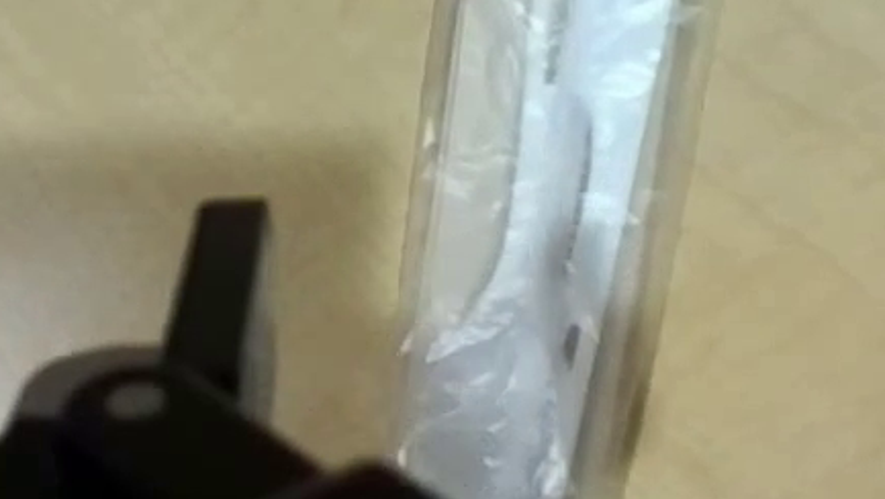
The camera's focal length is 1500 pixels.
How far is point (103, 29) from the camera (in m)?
0.32
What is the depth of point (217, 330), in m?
0.13
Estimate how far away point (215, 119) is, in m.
0.33
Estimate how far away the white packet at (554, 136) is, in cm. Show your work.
Actual size: about 5.7 cm
Edge pixels: (421, 114), (687, 159)
Size in the image = sqrt((687 - 421)^2 + (159 - 114)^2) = 270 px
Depth = focal length * actual size / size in the image = 1500 * 5.7 / 270 = 31.7 cm
